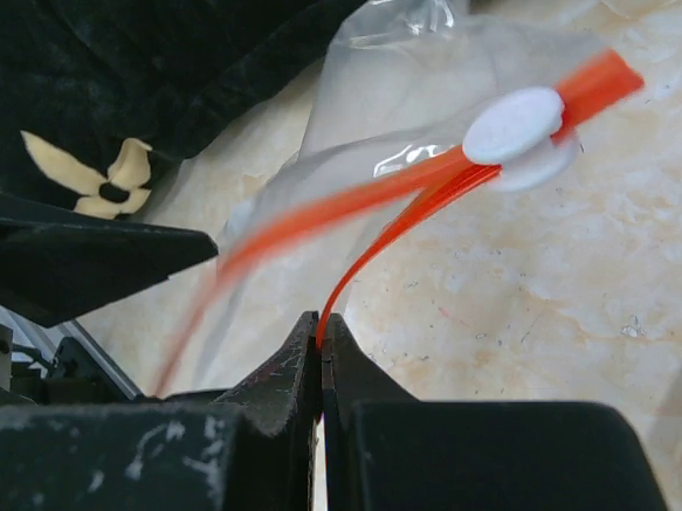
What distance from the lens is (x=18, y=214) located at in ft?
0.473

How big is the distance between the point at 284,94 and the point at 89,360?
0.368 m

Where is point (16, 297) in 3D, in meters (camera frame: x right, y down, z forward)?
(-0.117, 0.015, 0.161)

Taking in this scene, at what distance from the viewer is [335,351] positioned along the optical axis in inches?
4.25

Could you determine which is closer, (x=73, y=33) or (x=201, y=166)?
(x=73, y=33)

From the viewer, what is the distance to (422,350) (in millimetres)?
327

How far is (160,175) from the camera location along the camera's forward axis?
475 mm

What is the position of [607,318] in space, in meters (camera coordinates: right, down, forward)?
(0.159, 0.038, 0.273)

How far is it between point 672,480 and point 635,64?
24.6cm

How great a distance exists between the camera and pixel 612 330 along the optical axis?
27.1cm

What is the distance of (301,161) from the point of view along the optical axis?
0.410 meters

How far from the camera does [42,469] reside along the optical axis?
1.20 inches

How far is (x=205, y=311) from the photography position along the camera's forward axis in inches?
17.50

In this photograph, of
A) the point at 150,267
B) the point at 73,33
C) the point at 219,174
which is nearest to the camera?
the point at 150,267

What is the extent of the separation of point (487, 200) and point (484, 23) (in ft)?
0.453

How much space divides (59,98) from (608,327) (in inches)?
17.72
